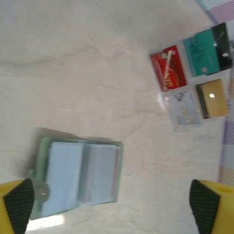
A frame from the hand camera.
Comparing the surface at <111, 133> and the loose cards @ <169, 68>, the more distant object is the loose cards @ <169, 68>.
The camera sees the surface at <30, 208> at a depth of 0.089 meters.
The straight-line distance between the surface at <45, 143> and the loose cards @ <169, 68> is 0.283 meters.
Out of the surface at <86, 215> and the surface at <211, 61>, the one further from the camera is the surface at <211, 61>.
